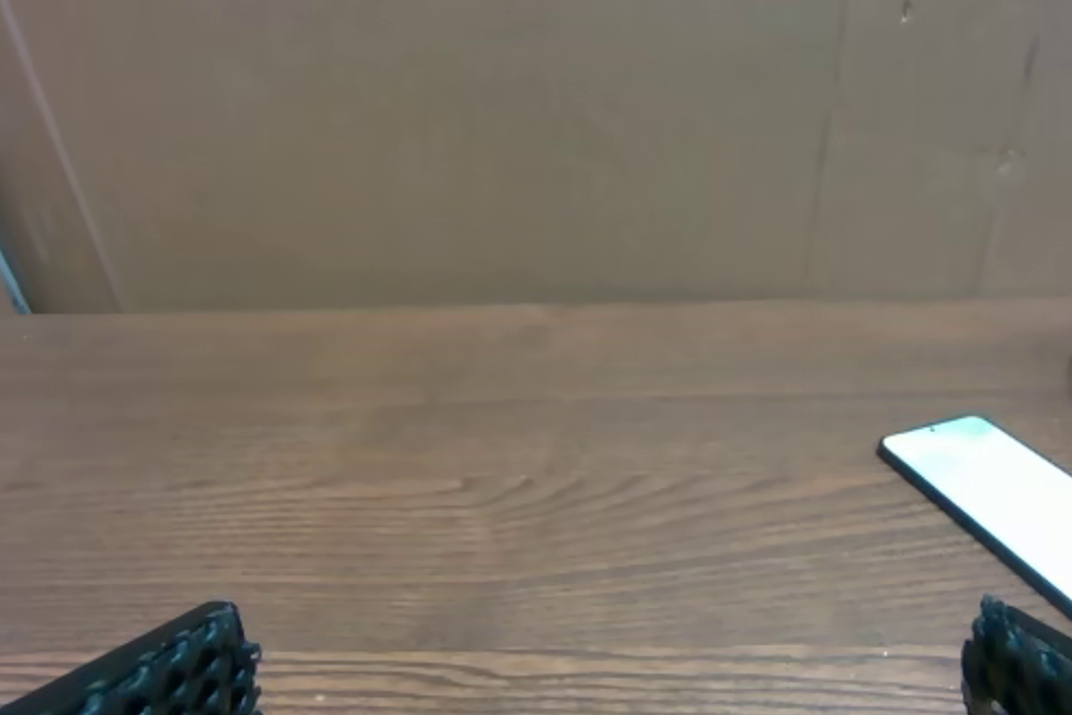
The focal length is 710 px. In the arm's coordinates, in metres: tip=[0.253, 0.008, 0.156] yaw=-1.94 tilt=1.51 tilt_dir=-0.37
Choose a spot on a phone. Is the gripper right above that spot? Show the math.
Phone: at (1049, 524)
Where the gripper would land: below the image
Error right in the image ≈ 0.223 m
Error up in the image ≈ 0.204 m
Image right, in the arm's axes = (cos(yaw), sin(yaw)) = (cos(-1.94), sin(-1.94)) = (-0.361, -0.933)
Image up, in the arm's axes = (-sin(yaw), cos(yaw)) = (0.933, -0.361)
Move = error right × image right + error up × image up = 0.223 × (-0.361, -0.933) + 0.204 × (0.933, -0.361) = (0.110, -0.282) m
Target = tip + move = (0.253, 0.008) + (0.110, -0.282) = (0.363, -0.274) m
Length of the move = √(0.110² + (-0.282)²) = 0.303 m
Lined up (within 0.02 m)? 0.303 ≥ 0.02, so no
